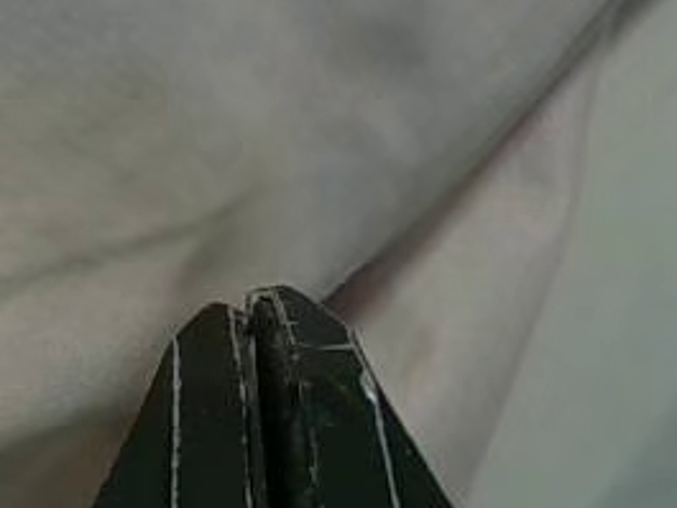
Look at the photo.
I'd like to know how much farther the spot at (x=397, y=149) is than the spot at (x=233, y=256) from where the camera is. Answer in cm. Format: JSON

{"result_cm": 2.1}

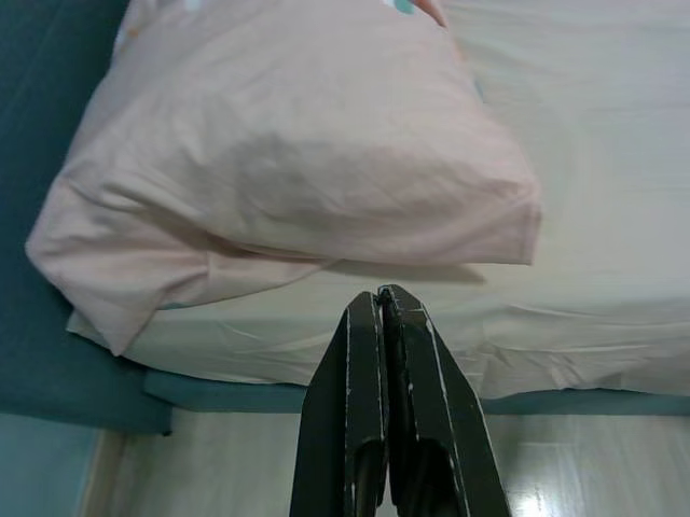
I'd like to know how much farther the spot at (x=415, y=27) is than the spot at (x=382, y=421) from where the camera is. Answer in cm. Format: JSON

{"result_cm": 31.6}

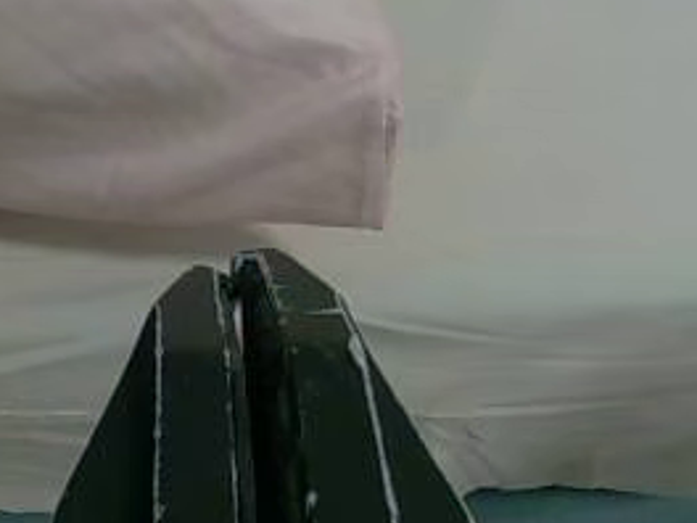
I'd like to know how much farther the spot at (x=597, y=77) is than the spot at (x=75, y=22) from where the camera is. Answer in cm. Format: JSON

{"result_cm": 15.3}

